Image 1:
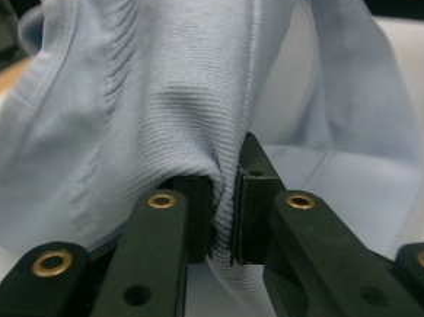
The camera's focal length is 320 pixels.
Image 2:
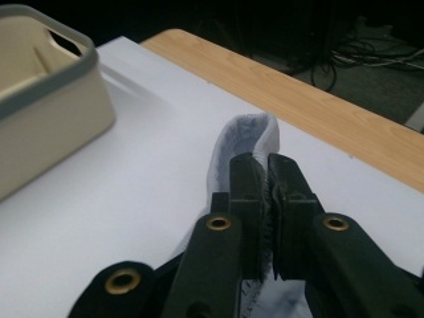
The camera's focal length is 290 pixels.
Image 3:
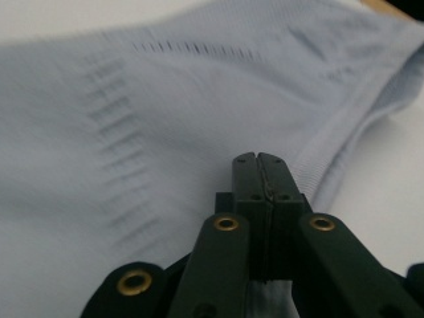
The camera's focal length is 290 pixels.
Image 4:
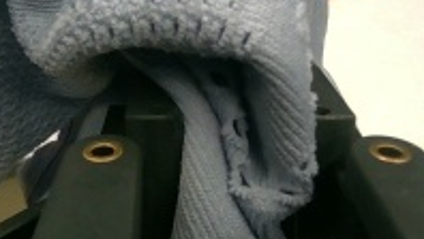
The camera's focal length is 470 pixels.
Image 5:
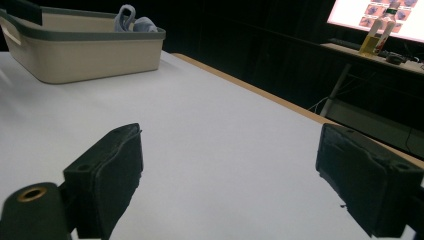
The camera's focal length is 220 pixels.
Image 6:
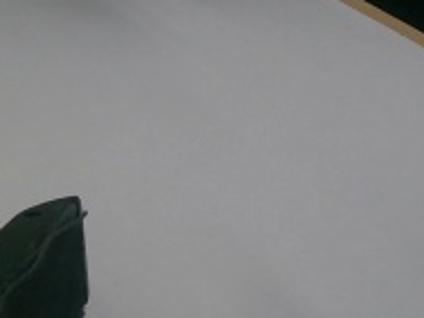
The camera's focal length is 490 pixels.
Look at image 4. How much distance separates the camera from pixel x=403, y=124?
402 mm
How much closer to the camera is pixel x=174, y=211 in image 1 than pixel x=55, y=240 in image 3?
23 mm
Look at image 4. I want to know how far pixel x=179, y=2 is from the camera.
76 mm
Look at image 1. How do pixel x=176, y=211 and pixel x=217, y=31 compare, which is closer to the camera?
pixel x=176, y=211
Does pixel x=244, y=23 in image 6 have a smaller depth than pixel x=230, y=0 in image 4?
no
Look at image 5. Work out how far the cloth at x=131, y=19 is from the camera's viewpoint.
468 mm
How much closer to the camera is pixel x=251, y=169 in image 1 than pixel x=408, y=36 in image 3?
62 mm
